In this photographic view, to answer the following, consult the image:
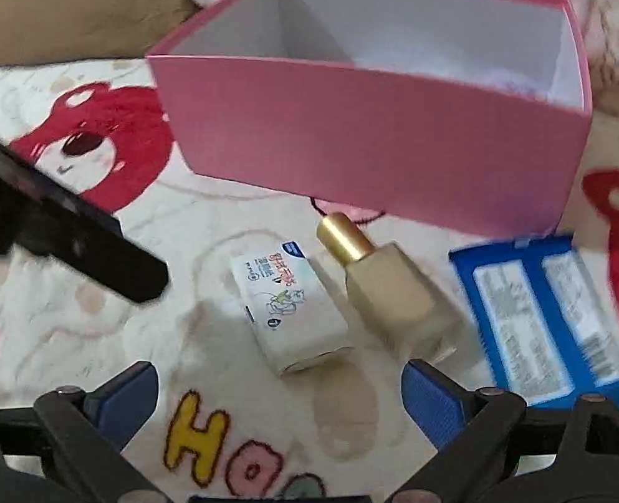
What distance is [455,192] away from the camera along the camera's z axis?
0.825ft

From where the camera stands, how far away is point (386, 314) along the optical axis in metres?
0.215

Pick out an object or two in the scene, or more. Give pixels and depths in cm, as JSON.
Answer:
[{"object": "pink box", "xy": [378, 144], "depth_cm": 25.2}, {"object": "blue pack", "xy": [547, 325], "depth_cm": 20.4}, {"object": "white wipes pack", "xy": [291, 313], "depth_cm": 22.0}, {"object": "gold-capped bottle", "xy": [397, 294], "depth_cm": 21.8}]

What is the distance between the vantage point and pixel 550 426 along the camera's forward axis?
7.8cm

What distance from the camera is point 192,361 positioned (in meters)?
0.224

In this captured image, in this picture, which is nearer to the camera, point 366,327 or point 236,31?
point 366,327

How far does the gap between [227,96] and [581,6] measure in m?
0.317

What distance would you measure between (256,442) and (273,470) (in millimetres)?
16

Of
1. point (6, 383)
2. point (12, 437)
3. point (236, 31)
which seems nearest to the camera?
point (12, 437)

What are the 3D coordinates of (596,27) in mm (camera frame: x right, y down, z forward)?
(255, -195, 311)

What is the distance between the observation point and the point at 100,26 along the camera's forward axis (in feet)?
1.601

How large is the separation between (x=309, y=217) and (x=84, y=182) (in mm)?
195

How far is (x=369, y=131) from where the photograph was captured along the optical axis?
248 millimetres

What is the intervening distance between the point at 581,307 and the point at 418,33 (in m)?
0.277

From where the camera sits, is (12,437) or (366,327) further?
(366,327)

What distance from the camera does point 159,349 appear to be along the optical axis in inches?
9.07

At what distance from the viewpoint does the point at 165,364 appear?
22.4 centimetres

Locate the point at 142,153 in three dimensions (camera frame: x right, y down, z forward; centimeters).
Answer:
(-14.0, -8.3, 36.6)
